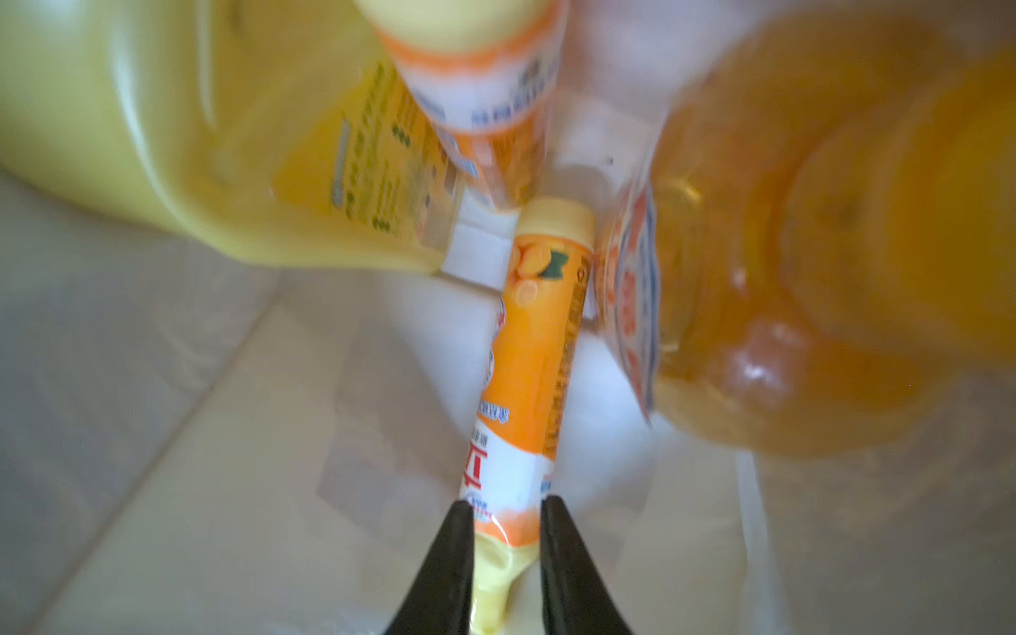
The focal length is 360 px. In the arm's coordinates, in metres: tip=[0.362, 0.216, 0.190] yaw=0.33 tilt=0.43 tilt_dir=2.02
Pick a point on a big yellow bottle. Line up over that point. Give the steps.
Big yellow bottle: pixel (227, 122)
Going straight down, the gripper lands at: (518, 404)
Gap right in the picture ≈ -0.057 m
Gap up in the picture ≈ 0.087 m
Picture right, in the arm's axes = (cos(yaw), sin(yaw)) = (cos(0.33), sin(0.33)) = (0.946, 0.324)
Picture up, in the arm's axes = (-sin(yaw), cos(yaw)) = (-0.324, 0.946)
Move = gap right × picture right + gap up × picture up = -0.057 × (0.946, 0.324) + 0.087 × (-0.324, 0.946) = (-0.082, 0.064) m
New position = tip + move = (0.362, 0.216) + (-0.082, 0.064) = (0.280, 0.280) m
Distance to move = √((-0.082)² + 0.064²) = 0.104 m
Lined up before the move (within 0.02 m)? 0.104 ≥ 0.02, so no
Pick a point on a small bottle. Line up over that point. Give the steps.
Small bottle: pixel (513, 444)
Going straight down, the gripper lands at: (518, 404)
Gap right in the picture ≈ -0.003 m
Gap up in the picture ≈ -0.020 m
Picture right, in the arm's axes = (cos(yaw), sin(yaw)) = (cos(0.33), sin(0.33)) = (0.946, 0.324)
Picture up, in the arm's axes = (-sin(yaw), cos(yaw)) = (-0.324, 0.946)
Move = gap right × picture right + gap up × picture up = -0.003 × (0.946, 0.324) + (-0.020) × (-0.324, 0.946) = (0.004, -0.020) m
New position = tip + move = (0.362, 0.216) + (0.004, -0.020) = (0.366, 0.196) m
Distance to move = √(0.004² + (-0.020)²) = 0.02040 m
Lined up before the move (within 0.02 m)? 0.02040 ≥ 0.02, so no
